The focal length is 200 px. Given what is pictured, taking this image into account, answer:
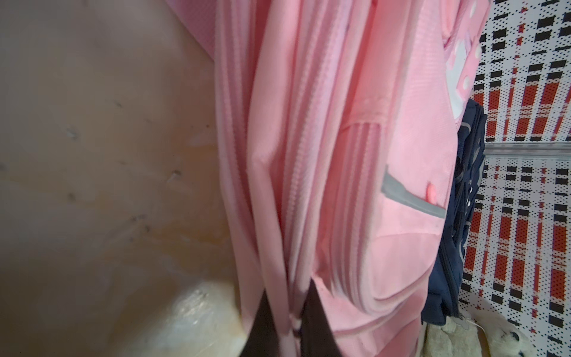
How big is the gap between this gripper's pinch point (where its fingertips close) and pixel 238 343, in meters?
0.049

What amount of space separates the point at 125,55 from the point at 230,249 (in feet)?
0.279

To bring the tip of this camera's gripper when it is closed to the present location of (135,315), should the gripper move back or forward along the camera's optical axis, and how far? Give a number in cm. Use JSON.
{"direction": "back", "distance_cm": 1.9}

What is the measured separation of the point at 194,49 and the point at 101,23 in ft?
0.091

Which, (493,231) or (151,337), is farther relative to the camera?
(493,231)

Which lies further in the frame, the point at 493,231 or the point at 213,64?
the point at 493,231

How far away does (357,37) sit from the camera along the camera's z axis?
0.197ft

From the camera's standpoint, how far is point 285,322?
0.069m

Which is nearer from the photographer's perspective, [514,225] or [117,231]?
[117,231]

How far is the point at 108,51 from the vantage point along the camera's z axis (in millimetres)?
64

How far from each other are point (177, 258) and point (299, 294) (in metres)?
0.053

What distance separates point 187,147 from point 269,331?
0.231ft

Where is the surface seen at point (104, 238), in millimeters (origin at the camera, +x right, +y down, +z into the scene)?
(-62, 20, 68)

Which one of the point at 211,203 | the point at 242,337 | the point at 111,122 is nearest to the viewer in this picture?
the point at 111,122

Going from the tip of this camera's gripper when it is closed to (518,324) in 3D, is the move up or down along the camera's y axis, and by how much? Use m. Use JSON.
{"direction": "down", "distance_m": 0.318}

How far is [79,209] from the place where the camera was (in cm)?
6.3

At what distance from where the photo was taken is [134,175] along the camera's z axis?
0.236 ft

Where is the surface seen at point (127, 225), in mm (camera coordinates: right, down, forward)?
(-57, 16, 72)

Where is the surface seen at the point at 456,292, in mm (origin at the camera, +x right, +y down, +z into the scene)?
(291, 187, 343)

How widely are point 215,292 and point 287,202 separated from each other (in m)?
0.063

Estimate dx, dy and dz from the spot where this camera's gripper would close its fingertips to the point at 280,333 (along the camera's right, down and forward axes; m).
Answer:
(-0.002, -0.002, -0.029)

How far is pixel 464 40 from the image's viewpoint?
15.6cm

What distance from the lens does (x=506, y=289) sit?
0.569m

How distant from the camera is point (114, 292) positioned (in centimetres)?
7.1

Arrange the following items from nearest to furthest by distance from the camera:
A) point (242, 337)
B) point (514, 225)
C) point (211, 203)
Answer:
point (211, 203), point (242, 337), point (514, 225)

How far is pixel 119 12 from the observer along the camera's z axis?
65 mm

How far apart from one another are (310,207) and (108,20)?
3.43 inches
